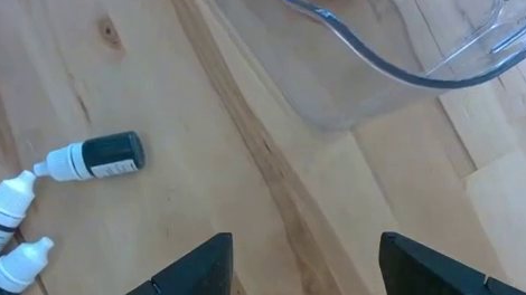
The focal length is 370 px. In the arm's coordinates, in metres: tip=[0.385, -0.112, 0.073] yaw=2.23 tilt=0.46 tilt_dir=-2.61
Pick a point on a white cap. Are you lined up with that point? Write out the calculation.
White cap: pixel (15, 270)
Where the gripper would land: (291, 242)
Error right in the picture ~ -0.127 m
Error up in the picture ~ -0.013 m
Picture right, in the arm's axes = (cos(yaw), sin(yaw)) = (cos(2.23), sin(2.23)) = (-0.612, 0.790)
Picture up, in the arm's axes = (-sin(yaw), cos(yaw)) = (-0.790, -0.612)
Move = error right * picture right + error up * picture up = -0.127 * (-0.612, 0.790) + (-0.013) * (-0.790, -0.612) = (0.088, -0.092) m
Goal = tip + move = (0.385, -0.112) + (0.088, -0.092) = (0.473, -0.204) m
Distance to move = sqrt(0.088**2 + (-0.092)**2) = 0.127 m
Lined up (within 0.02 m)? 0.127 >= 0.02, so no
